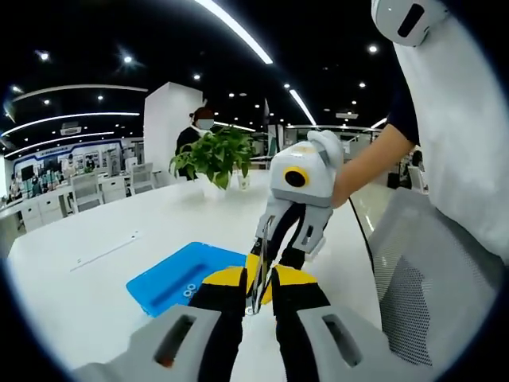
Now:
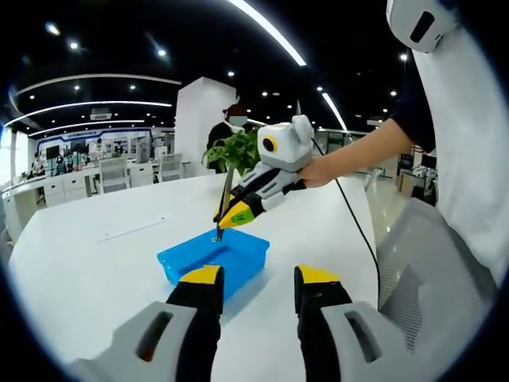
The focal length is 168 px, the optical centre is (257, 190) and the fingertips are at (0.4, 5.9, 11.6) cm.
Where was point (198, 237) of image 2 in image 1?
[169, 258]
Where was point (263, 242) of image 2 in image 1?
[240, 256]
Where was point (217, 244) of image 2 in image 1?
[191, 264]
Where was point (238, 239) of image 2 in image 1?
[214, 256]
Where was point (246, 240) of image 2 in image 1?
[222, 256]
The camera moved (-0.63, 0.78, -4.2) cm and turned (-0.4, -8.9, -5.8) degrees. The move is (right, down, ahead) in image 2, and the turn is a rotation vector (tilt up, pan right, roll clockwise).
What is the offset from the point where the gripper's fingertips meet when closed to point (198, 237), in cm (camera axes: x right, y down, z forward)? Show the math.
Same point in image 1: (169, 258)
Lens distortion: too large to triangulate
Depth by eye ≈ 29.7 cm
Right of the camera ≈ -11.2 cm
Down from the camera ≈ 8.9 cm
From the fingertips = (right, down, depth) − fingertips = (-11.2, 8.9, 29.7) − (0.4, 5.9, 11.6) = (-11.6, 3.0, 18.1) cm
Is that point where the fingertips would close? no
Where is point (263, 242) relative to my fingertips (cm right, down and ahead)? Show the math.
Same point in image 1: (240, 256)
Lens distortion: too large to triangulate
Depth by eye ≈ 29.7 cm
Right of the camera ≈ 1.1 cm
Down from the camera ≈ 9.4 cm
From the fingertips = (right, down, depth) − fingertips = (1.1, 9.4, 29.7) − (0.4, 5.9, 11.6) = (0.7, 3.5, 18.1) cm
Is that point where the fingertips would close? no
